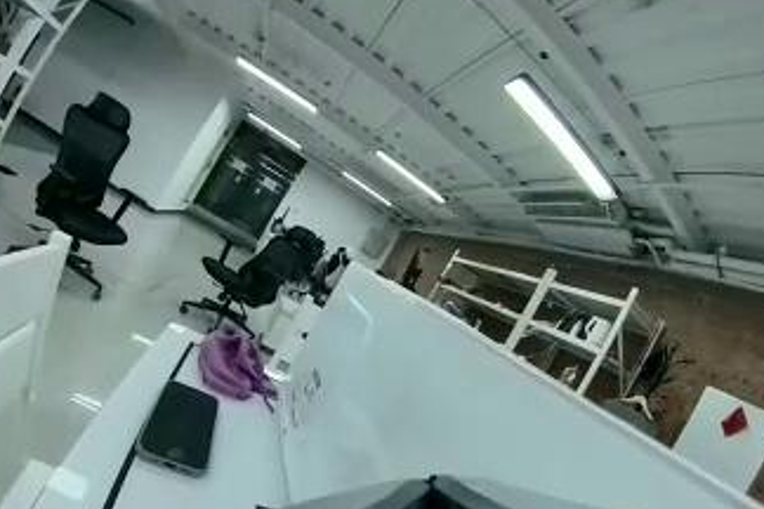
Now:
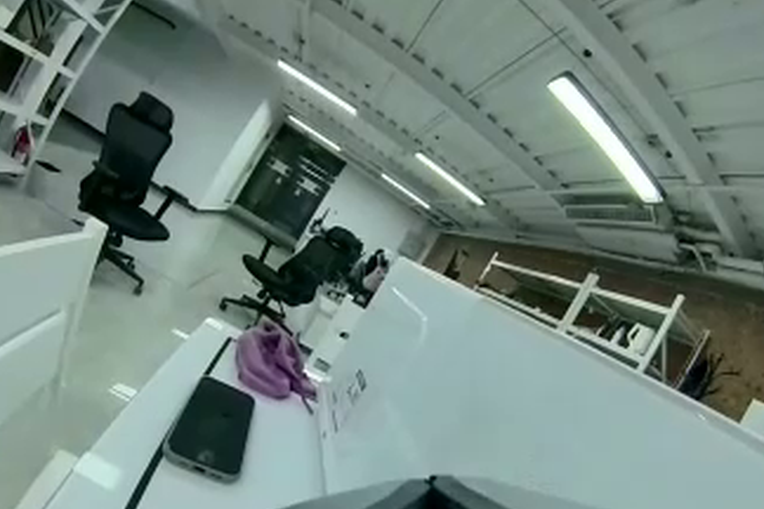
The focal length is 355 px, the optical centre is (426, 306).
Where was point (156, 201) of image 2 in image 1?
[114, 203]
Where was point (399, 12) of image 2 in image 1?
[359, 12]
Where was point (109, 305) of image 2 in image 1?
[69, 312]
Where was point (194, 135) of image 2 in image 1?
[152, 134]
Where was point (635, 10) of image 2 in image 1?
[591, 14]
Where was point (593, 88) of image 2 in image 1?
[548, 89]
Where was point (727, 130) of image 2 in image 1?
[679, 130]
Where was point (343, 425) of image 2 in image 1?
[301, 421]
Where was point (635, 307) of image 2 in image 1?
[592, 300]
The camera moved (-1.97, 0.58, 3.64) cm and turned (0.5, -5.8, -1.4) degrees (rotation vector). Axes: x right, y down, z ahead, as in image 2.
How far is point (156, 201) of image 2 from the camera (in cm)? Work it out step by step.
Match in image 1: (114, 203)
Lens distortion: too large to triangulate
Depth ≈ 399.0 cm
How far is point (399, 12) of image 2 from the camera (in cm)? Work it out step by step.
Match in image 1: (359, 12)
Lens distortion: too large to triangulate
Depth ≈ 251.1 cm
